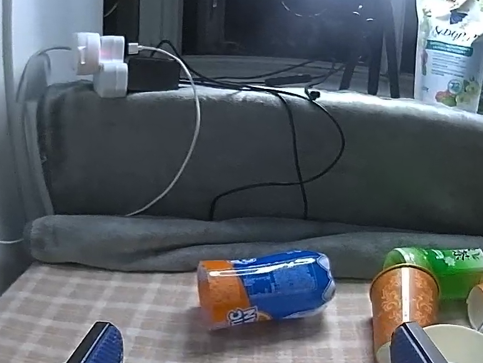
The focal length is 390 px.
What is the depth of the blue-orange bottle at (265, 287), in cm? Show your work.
True span ≈ 6.0 cm
Edge pixels: (262, 256), (269, 321)
Span in pixels = √((269 − 262)² + (321 − 256)²) = 65 px
Depth = focal length × true span / span in pixels = 390 × 6.0 / 65 = 36.0 cm
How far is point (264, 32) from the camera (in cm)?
109.2
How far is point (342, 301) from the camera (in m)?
0.403
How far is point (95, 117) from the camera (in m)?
0.419
